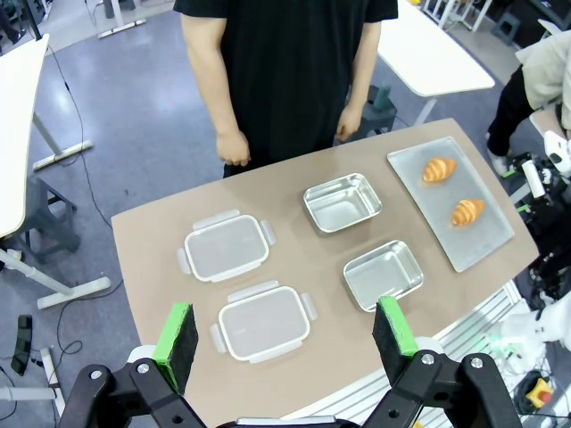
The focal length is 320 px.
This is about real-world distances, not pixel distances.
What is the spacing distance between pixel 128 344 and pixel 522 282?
2504mm

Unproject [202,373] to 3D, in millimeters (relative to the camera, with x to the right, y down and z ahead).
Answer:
(-179, 336, 636)

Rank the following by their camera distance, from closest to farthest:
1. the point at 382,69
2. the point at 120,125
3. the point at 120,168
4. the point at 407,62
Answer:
1. the point at 407,62
2. the point at 120,168
3. the point at 120,125
4. the point at 382,69

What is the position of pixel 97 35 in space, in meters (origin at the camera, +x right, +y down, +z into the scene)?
(-1.886, -1.849, 2.501)

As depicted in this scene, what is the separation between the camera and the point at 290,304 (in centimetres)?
72.5

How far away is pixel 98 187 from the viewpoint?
1.791 m

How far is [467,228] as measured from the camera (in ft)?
2.836

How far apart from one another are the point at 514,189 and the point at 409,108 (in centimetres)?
109.1

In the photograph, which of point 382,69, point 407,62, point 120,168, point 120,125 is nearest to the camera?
point 407,62

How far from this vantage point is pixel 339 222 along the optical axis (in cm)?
83.0

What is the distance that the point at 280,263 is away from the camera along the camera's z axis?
0.766 metres

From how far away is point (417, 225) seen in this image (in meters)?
0.854

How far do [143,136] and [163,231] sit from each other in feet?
4.894

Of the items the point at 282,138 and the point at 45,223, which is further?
the point at 45,223

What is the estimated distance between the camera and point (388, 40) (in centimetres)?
126.7

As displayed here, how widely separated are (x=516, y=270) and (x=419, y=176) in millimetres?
438

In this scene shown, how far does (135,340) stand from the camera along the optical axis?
1441 mm

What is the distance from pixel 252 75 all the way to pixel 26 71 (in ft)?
4.157

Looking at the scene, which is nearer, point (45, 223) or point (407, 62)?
point (407, 62)

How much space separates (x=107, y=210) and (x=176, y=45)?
1631mm

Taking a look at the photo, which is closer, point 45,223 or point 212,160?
point 45,223

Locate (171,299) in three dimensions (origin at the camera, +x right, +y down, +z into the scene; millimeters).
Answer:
(-261, 185, 701)

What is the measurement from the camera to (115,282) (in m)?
1.561
